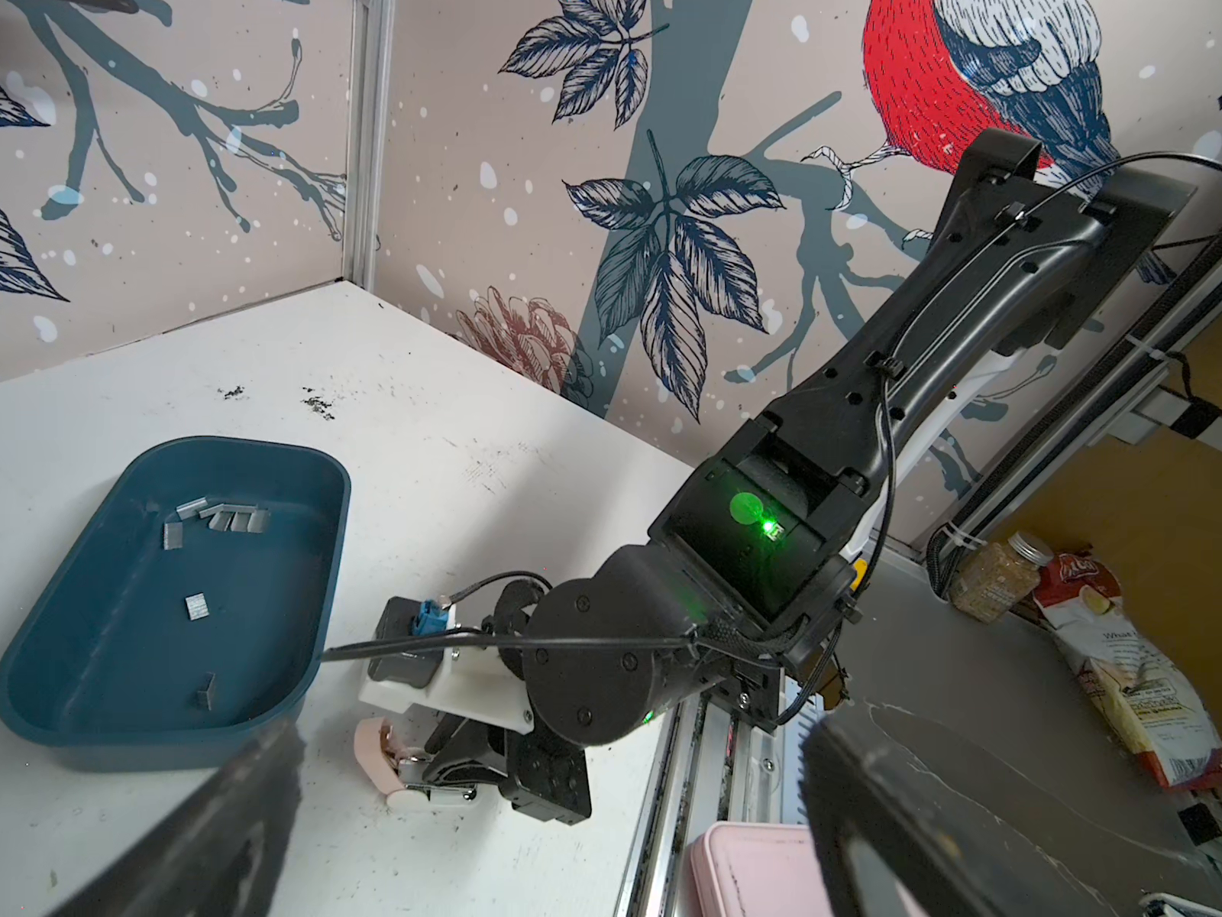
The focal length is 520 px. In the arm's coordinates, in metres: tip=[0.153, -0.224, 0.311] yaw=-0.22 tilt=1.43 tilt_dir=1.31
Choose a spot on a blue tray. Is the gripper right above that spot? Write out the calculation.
Blue tray: pixel (137, 635)
Where the gripper would land: below the image
Offset right in the image ≈ -0.225 m
Offset up in the image ≈ 0.186 m
Image right, in the arm's axes = (cos(yaw), sin(yaw)) = (cos(-0.22), sin(-0.22)) = (0.976, -0.218)
Image up, in the arm's axes = (-sin(yaw), cos(yaw)) = (0.218, 0.976)
Move = offset right · image right + offset up · image up = -0.225 · (0.976, -0.218) + 0.186 · (0.218, 0.976) = (-0.179, 0.231) m
New position = tip + move = (0.153, -0.224) + (-0.179, 0.231) = (-0.026, 0.007) m
Length of the move = √((-0.179)² + 0.231²) = 0.292 m
Lined up (within 0.02 m)? 0.292 ≥ 0.02, so no
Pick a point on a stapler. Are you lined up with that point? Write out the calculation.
Stapler: pixel (376, 750)
Where the gripper would land: below the image
Offset right in the image ≈ -0.040 m
Offset up in the image ≈ 0.106 m
Image right, in the arm's axes = (cos(yaw), sin(yaw)) = (cos(-0.22), sin(-0.22)) = (0.976, -0.218)
Image up, in the arm's axes = (-sin(yaw), cos(yaw)) = (0.218, 0.976)
Move = offset right · image right + offset up · image up = -0.040 · (0.976, -0.218) + 0.106 · (0.218, 0.976) = (-0.016, 0.112) m
New position = tip + move = (0.153, -0.224) + (-0.016, 0.112) = (0.137, -0.112) m
Length of the move = √((-0.016)² + 0.112²) = 0.113 m
Lined up (within 0.02 m)? 0.113 ≥ 0.02, so no
